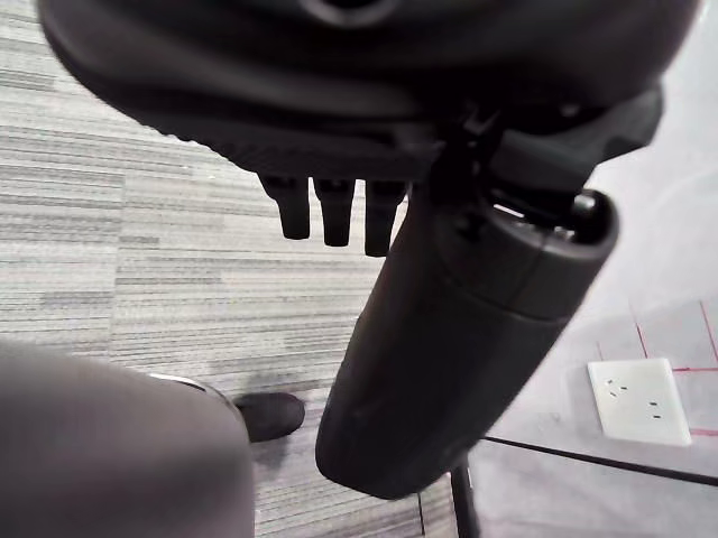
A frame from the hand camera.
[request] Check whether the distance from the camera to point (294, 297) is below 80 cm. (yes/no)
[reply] Yes
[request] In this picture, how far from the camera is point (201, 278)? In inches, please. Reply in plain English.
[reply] Point (201, 278) has a depth from the camera of 23.7 in.
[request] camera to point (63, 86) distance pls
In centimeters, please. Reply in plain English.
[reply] The camera sees point (63, 86) at a depth of 61.6 cm.
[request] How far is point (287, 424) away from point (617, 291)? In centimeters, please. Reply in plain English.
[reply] Taking depth into account, point (287, 424) and point (617, 291) are 50.9 cm apart.
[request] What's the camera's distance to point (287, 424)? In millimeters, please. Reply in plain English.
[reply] Point (287, 424) has a depth from the camera of 562 mm.
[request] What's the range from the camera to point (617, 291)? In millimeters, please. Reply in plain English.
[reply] Measured from the camera, point (617, 291) is 410 mm away.
